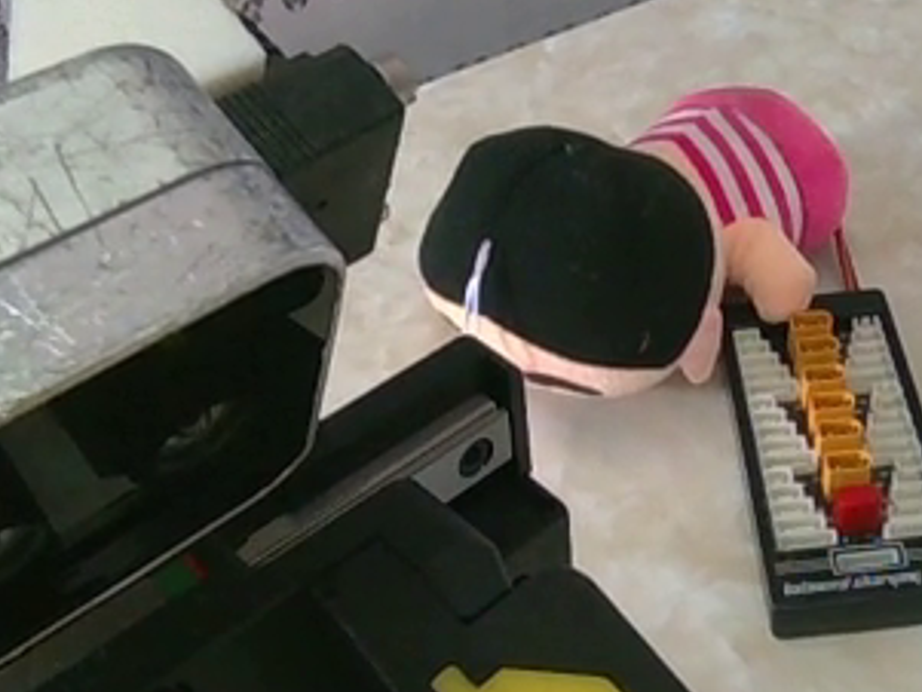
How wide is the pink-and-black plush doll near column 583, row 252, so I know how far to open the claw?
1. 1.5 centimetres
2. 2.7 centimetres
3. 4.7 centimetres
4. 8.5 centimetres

4

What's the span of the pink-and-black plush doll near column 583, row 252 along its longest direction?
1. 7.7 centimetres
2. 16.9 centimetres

2

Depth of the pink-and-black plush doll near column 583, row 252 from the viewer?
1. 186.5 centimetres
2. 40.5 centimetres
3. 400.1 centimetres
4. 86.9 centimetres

2

